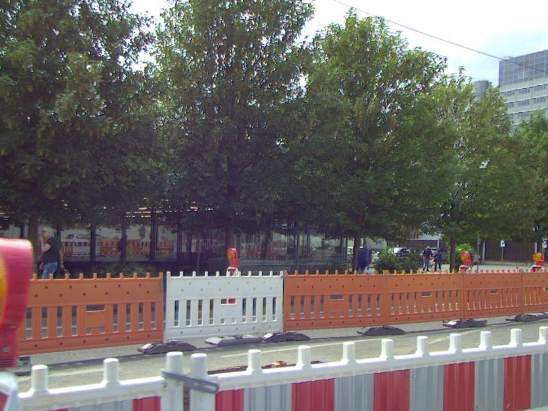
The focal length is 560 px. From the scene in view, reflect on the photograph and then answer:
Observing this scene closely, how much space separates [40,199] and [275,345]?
28.3 feet

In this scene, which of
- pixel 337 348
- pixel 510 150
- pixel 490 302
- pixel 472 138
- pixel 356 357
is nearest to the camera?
pixel 356 357

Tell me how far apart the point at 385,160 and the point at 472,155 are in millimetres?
6263

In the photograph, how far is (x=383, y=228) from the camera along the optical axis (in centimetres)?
2150

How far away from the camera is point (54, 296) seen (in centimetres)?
690

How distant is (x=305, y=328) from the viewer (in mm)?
9510

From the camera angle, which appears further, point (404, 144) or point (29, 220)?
point (404, 144)

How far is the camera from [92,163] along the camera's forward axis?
12475mm

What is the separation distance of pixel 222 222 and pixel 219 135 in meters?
3.19

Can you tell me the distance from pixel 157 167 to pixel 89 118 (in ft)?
14.1

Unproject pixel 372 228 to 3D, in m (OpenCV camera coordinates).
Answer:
(3.67, 0.87, 21.39)

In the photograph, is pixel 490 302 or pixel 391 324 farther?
pixel 490 302

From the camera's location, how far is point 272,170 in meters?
16.1

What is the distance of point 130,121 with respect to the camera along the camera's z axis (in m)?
12.5

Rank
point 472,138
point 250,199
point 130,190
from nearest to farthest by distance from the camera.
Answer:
point 130,190, point 250,199, point 472,138

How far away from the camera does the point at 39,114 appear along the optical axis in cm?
1131

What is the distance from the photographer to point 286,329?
367 inches

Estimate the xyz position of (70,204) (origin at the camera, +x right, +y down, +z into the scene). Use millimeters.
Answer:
(-4914, -44, 13046)

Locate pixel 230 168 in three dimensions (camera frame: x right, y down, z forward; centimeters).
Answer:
(-139, -111, 1772)

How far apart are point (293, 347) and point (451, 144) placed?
1877 centimetres

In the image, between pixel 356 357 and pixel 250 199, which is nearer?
pixel 356 357

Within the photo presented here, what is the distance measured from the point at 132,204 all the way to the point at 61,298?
667cm

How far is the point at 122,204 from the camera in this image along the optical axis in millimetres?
13752
